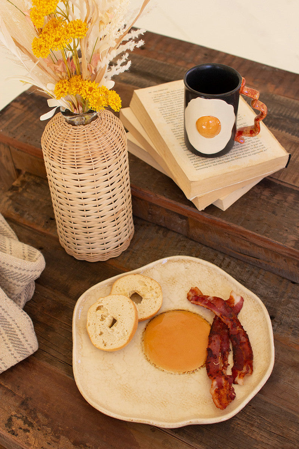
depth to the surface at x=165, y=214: 1.02 m.
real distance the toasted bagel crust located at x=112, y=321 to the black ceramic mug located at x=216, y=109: 0.32 m.
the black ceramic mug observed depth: 0.88 m.
